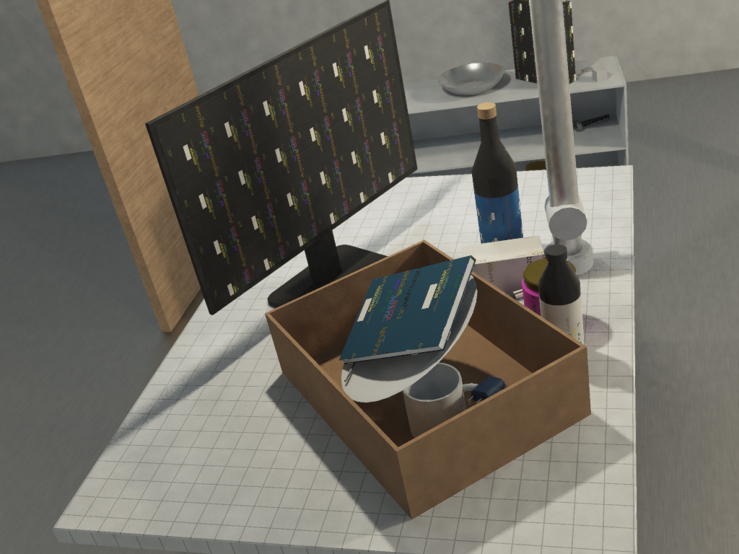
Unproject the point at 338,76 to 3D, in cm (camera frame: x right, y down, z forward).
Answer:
(-5.4, -34.4, 152.4)

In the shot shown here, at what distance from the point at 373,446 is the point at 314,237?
51.6 centimetres

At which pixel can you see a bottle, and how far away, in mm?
(495, 183), 1495 mm

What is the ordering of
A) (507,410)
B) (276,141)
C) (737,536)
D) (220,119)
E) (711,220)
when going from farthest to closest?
(711,220)
(737,536)
(276,141)
(220,119)
(507,410)

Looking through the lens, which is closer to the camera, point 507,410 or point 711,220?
point 507,410

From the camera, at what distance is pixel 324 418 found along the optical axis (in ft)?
4.378

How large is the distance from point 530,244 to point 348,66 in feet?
1.433

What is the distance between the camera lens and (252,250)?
1.470 meters

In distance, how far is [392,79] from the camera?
1632 mm

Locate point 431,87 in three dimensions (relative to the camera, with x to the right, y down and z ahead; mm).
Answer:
(169, -512, 2412)

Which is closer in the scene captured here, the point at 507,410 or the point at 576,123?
the point at 507,410

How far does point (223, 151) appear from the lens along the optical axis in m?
1.375

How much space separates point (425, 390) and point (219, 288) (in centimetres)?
38.2

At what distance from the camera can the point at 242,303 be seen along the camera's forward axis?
165.9 cm

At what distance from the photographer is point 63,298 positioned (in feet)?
10.564

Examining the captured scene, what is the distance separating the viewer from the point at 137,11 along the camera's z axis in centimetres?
274.1

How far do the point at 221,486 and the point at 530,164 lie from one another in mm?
1505

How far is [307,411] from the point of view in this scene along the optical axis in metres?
1.364
